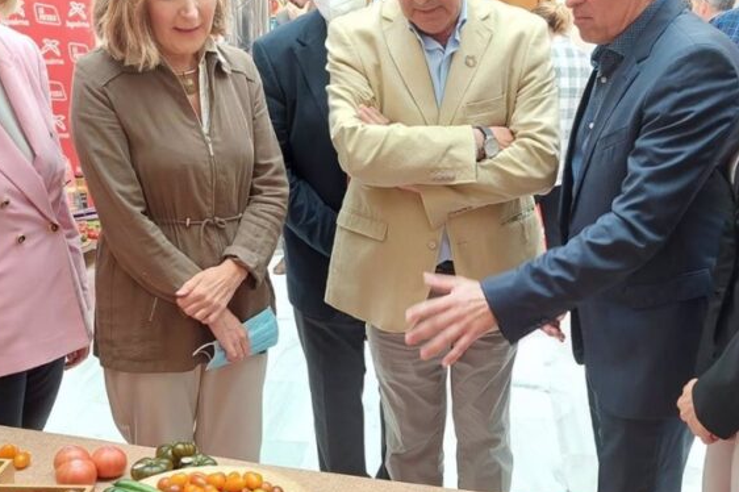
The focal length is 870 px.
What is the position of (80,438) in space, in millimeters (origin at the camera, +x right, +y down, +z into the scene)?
(-622, 417, 1949)

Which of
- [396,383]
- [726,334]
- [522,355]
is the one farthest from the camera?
[522,355]

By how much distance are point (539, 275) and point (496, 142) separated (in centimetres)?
45

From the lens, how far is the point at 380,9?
7.19 ft

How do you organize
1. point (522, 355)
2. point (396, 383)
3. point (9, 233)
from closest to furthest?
1. point (9, 233)
2. point (396, 383)
3. point (522, 355)

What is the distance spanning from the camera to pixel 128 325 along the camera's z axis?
211cm

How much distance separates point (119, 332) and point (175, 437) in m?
0.31

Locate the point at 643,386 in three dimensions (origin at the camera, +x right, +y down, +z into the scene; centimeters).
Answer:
(59, 30, 183)

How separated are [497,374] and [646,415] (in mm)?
571

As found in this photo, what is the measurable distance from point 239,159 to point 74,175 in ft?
11.6

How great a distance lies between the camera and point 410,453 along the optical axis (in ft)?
8.21

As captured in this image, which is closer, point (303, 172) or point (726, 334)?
point (726, 334)

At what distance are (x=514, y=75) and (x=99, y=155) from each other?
99cm

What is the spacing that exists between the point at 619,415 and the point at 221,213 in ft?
3.44

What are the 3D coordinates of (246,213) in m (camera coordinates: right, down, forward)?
(-0.30, -0.08, 2.19)

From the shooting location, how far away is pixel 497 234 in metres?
2.18

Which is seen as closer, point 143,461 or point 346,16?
point 143,461

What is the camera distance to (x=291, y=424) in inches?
150

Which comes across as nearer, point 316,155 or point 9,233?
point 9,233

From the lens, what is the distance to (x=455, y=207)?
6.84ft

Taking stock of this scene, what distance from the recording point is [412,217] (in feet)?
7.12

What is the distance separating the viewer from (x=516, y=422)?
150 inches

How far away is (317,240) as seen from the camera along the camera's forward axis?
254cm
